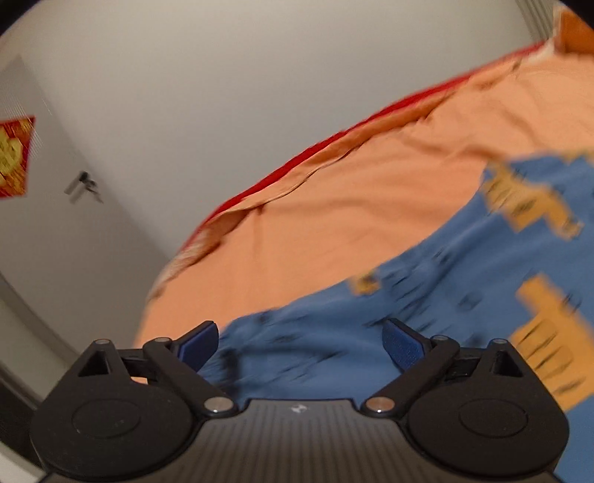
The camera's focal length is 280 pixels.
<question>Which is the closer of the two, the orange bed @ <353, 207> or the blue pants @ <426, 282>?</question>
<answer>the blue pants</answer>
<question>Given 9 cm, is the spot at pixel <241, 473> nearer the camera than that?</question>
<answer>yes</answer>
<question>I want to know how far the spot at pixel <293, 350> is from the camera. Answer in centimetres.</question>
<answer>15.1 cm</answer>
<question>how far is it the blue pants @ <426, 282> to the orange bed @ <353, 207>
Answer in centimetres.</question>
<answer>12.0 cm</answer>
<question>When you look at this picture and think about how far things are from the camera, which would you say is nearer, the spot at pixel <372, 212> or the spot at pixel <381, 88>?</question>
<answer>the spot at pixel <372, 212></answer>
<question>From where this photo was taken, how far away is the spot at pixel <130, 175> in centimetres?</question>
<answer>115.2 cm</answer>
<question>distance from camera to the spot at pixel <158, 96> in centimetres?</question>
<answer>100.2 cm</answer>
